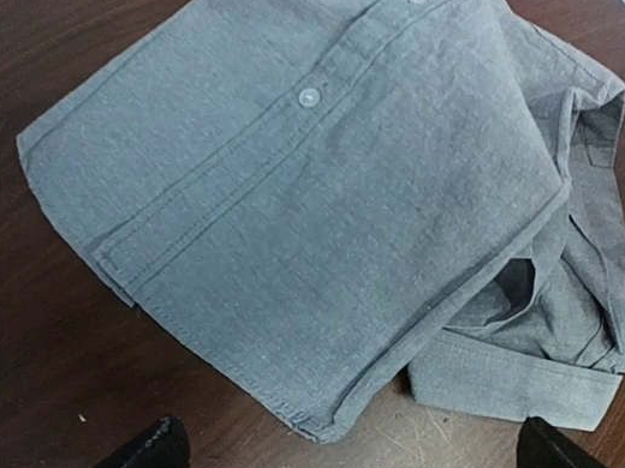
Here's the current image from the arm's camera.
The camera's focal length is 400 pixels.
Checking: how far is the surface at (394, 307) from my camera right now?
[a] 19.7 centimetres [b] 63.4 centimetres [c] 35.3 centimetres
[a]
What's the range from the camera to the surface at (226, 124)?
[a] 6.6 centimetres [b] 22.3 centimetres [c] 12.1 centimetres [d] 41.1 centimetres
[b]
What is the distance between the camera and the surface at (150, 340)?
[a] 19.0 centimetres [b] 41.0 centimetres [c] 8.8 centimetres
[a]
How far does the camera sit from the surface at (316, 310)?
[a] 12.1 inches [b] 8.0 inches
[b]
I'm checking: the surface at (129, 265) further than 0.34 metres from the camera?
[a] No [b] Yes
[a]
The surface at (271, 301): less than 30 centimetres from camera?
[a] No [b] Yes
[b]
